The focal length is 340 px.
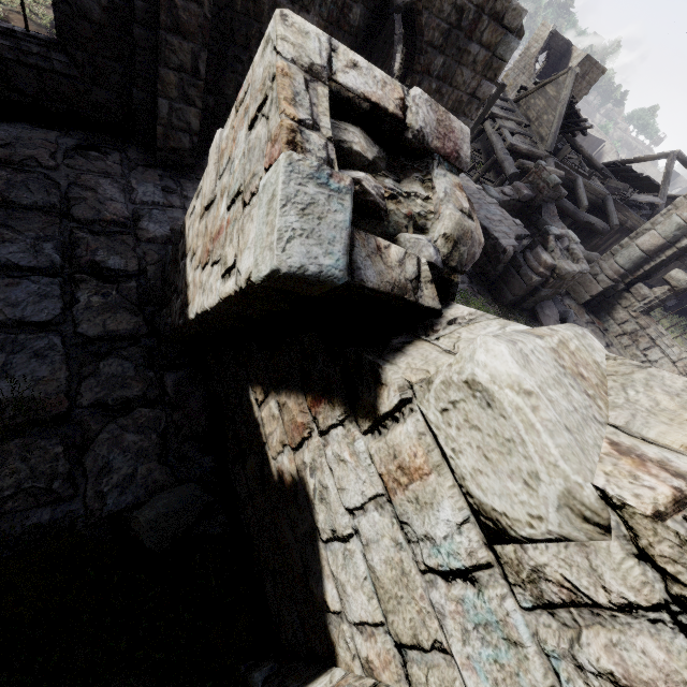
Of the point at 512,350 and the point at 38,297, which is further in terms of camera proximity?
the point at 38,297

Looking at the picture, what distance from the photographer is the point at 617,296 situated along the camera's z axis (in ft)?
40.9

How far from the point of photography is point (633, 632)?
912 millimetres

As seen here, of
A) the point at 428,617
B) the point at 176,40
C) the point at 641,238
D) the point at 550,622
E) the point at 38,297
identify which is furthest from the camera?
the point at 641,238

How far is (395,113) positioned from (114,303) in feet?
15.7

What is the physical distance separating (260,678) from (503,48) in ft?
40.6

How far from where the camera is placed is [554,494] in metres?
1.01

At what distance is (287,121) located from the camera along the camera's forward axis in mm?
1409

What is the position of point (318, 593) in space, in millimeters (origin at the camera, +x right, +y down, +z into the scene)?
(-183, 1808, 2488)

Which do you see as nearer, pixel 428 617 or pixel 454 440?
pixel 454 440

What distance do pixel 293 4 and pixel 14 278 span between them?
6.61 m

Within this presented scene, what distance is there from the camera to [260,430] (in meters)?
3.17

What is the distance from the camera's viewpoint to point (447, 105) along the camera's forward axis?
926 centimetres

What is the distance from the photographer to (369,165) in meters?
1.84

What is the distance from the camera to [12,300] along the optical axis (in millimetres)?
4410

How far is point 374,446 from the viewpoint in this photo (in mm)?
1768

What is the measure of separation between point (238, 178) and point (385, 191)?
32.1 inches

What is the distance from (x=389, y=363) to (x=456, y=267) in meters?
0.89

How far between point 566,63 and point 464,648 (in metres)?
55.5

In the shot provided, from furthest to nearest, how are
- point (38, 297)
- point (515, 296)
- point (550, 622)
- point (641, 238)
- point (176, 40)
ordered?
point (641, 238) > point (515, 296) > point (176, 40) > point (38, 297) > point (550, 622)

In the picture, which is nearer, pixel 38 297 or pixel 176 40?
pixel 38 297

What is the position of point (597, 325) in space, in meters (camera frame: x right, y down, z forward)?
(9.27, -0.65, 12.55)

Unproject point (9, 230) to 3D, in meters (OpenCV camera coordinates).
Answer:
(-4.78, -1.62, 4.91)
